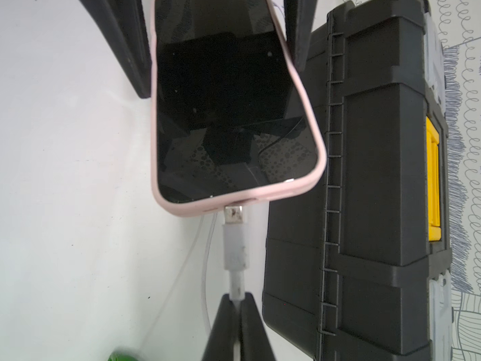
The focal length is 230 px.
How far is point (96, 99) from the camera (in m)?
0.202
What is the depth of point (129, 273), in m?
0.215
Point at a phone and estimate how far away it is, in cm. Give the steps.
Pixel: (239, 150)
Endpoints: (152, 105), (299, 76)
Apparent size = √((299 − 152)² + (105 − 76)²) = 150 px
Actual size ≈ 7.0 cm
Depth = focal length × actual size / apparent size = 230 × 7.0 / 150 = 10.7 cm
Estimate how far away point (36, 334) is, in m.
0.170
